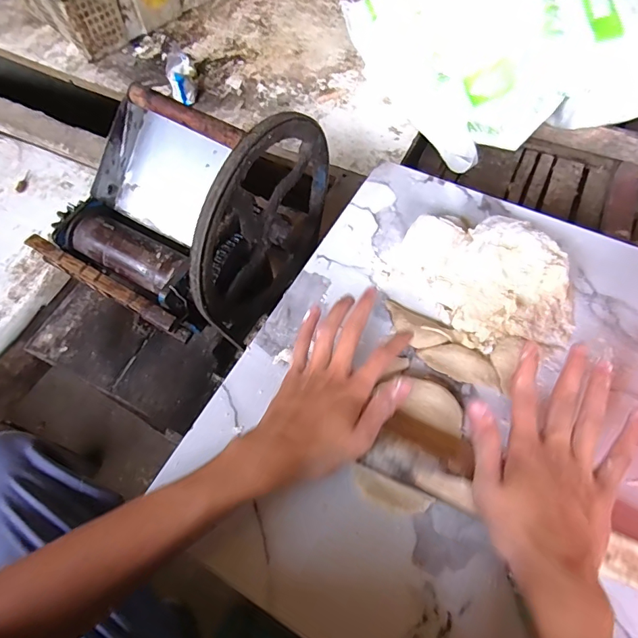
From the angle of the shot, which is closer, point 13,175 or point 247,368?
point 247,368

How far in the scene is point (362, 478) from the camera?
1.246 feet

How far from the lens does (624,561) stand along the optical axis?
330 millimetres

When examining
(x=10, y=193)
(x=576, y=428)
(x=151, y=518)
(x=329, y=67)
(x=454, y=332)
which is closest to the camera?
(x=151, y=518)

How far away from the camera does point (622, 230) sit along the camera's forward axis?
89.2 centimetres

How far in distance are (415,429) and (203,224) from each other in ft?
0.891

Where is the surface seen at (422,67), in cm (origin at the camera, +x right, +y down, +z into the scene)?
(20.4, -49.8, 87.7)

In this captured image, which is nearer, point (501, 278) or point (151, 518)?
point (151, 518)

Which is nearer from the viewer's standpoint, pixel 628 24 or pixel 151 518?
pixel 151 518

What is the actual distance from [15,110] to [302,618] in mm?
1197

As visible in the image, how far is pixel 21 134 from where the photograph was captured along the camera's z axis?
1.001 metres

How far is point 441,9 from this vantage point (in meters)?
0.832

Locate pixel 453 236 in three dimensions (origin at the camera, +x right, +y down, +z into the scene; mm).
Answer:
(144, -88, 472)

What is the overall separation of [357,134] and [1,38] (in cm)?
96.2

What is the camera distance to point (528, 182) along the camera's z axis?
3.518 feet

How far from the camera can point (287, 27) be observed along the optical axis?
1.099 metres

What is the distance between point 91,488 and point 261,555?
0.199 meters

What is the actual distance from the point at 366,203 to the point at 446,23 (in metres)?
0.533

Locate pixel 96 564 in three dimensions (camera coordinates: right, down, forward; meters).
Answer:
(-0.146, 0.161, 0.291)

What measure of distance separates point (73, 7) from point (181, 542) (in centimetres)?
112.2

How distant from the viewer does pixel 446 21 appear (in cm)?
83.2

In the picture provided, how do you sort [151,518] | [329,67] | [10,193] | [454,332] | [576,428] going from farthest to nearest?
[329,67] → [10,193] → [454,332] → [576,428] → [151,518]

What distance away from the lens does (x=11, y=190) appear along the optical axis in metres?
0.903
